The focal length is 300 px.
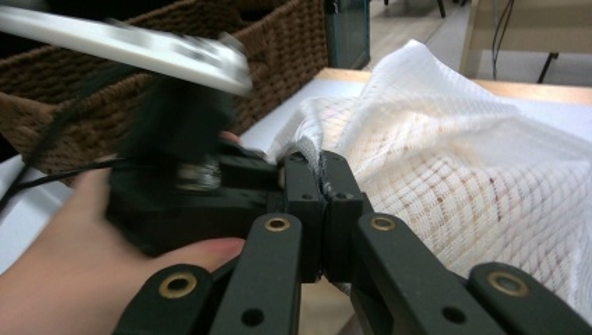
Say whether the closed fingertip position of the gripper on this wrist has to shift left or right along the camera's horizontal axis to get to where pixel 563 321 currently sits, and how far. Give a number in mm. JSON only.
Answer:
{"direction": "right", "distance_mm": 34}

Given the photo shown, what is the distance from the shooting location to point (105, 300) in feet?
0.382

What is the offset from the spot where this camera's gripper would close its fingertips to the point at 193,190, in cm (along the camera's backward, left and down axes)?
(-1.6, 5.2, 0.3)

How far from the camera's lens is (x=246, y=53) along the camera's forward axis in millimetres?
334

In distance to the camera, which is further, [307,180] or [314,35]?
[314,35]

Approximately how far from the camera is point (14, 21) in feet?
0.272

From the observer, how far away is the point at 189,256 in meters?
0.127

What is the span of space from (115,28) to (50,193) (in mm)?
340

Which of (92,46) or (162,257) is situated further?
(162,257)

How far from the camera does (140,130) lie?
4.72 inches

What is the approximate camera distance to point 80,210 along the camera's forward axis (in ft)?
0.455

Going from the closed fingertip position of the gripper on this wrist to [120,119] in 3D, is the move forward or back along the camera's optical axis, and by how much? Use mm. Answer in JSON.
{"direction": "forward", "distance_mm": 132}

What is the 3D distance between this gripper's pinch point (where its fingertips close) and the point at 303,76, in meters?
0.355

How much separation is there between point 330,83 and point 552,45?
1116 mm

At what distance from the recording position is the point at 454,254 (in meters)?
0.162

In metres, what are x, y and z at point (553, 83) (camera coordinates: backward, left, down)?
(-1.512, -1.297, -0.422)

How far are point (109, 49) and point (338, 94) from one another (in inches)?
13.80

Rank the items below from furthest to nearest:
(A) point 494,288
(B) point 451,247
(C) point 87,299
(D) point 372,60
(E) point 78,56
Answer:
(D) point 372,60, (E) point 78,56, (B) point 451,247, (C) point 87,299, (A) point 494,288

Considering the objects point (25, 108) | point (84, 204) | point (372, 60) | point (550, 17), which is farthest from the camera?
point (372, 60)

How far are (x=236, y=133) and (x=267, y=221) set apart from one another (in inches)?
11.83

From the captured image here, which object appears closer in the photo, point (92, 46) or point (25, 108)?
point (92, 46)

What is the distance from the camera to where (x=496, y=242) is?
16.5 cm

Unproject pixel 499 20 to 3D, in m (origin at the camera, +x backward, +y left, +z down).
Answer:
(-1.107, -0.750, -0.541)

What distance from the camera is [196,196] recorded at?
0.126 m

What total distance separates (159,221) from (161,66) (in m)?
0.058

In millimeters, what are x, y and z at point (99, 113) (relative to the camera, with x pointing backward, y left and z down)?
(-229, 149, -41)

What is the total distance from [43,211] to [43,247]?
0.251 metres
